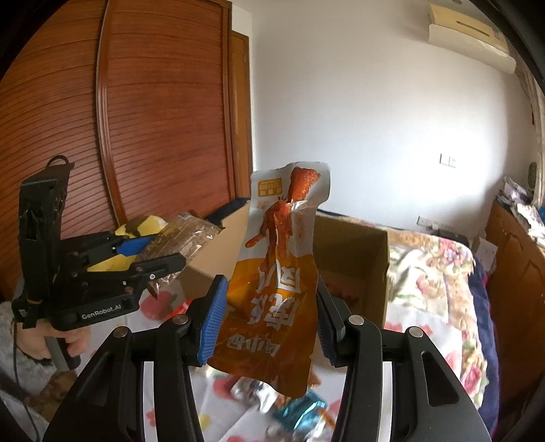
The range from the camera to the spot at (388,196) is 163.5 cm.
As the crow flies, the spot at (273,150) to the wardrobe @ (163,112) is 147.1 cm.
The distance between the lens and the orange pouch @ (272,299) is 10.3 cm.
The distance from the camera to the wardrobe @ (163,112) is 72.5 cm.
